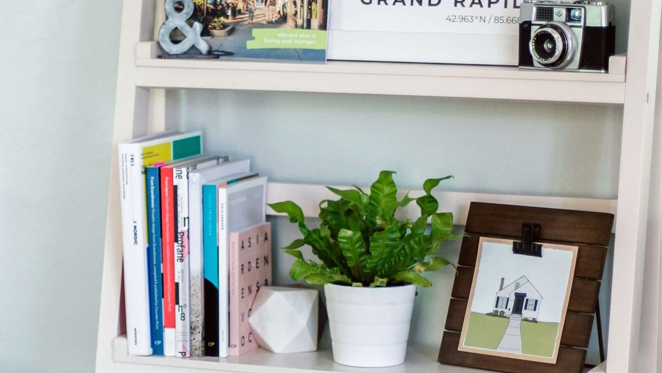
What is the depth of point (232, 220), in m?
2.205
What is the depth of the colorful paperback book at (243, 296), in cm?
225.6
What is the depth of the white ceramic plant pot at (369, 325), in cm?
215.4
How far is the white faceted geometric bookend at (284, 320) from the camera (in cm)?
222.9
